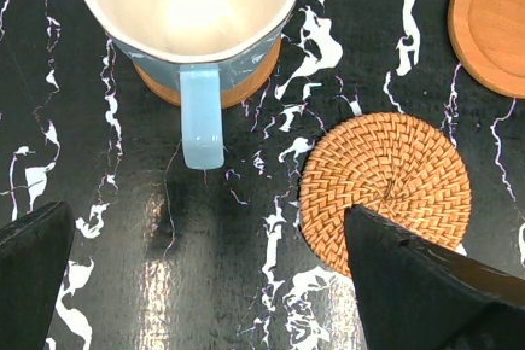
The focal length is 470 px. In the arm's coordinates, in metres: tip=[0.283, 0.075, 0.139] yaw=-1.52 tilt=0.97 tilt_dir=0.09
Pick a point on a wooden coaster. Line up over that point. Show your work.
Wooden coaster: at (524, 5)
Spot straight below the gripper: (216, 210)
Gap right in the picture: about 0.178 m
Gap up in the picture: about 0.121 m
Picture right, in the arm's axes = (cos(yaw), sin(yaw)) = (cos(-1.52), sin(-1.52)) = (0.051, -0.999)
Picture up, in the arm's axes = (-sin(yaw), cos(yaw)) = (0.999, 0.051)
Move = gap right * picture right + gap up * picture up = 0.178 * (0.051, -0.999) + 0.121 * (0.999, 0.051) = (0.130, -0.172) m
New position = tip + move = (0.283, 0.075) + (0.130, -0.172) = (0.413, -0.097) m
Distance to move = sqrt(0.130^2 + (-0.172)^2) = 0.216 m
Lined up already (within 0.02 m)? 0.216 >= 0.02, so no
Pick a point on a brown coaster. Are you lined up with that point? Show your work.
Brown coaster: at (390, 163)
Spot straight below the gripper: (216, 210)
Gap right in the picture: about 0.100 m
Gap up in the picture: about 0.028 m
Picture right, in the arm's axes = (cos(yaw), sin(yaw)) = (cos(-1.52), sin(-1.52)) = (0.051, -0.999)
Picture up, in the arm's axes = (-sin(yaw), cos(yaw)) = (0.999, 0.051)
Move = gap right * picture right + gap up * picture up = 0.100 * (0.051, -0.999) + 0.028 * (0.999, 0.051) = (0.033, -0.098) m
New position = tip + move = (0.283, 0.075) + (0.033, -0.098) = (0.316, -0.023) m
Distance to move = sqrt(0.033^2 + (-0.098)^2) = 0.103 m
Lined up (within 0.02 m)? 0.103 >= 0.02, so no
